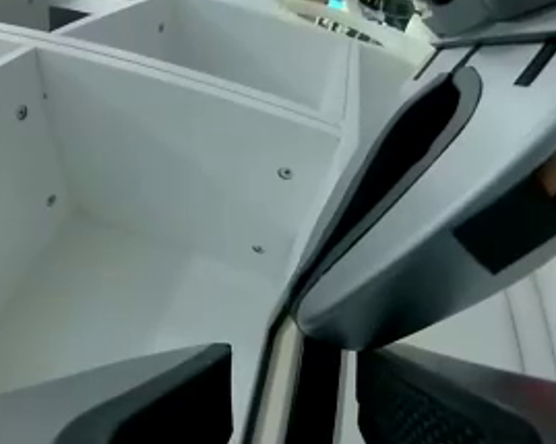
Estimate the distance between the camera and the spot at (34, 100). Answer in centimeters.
26.5
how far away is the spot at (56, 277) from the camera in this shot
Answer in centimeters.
34.7
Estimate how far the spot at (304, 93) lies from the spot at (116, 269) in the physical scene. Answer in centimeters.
40.7
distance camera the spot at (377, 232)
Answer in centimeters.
9.6
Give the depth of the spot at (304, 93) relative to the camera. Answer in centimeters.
51.8
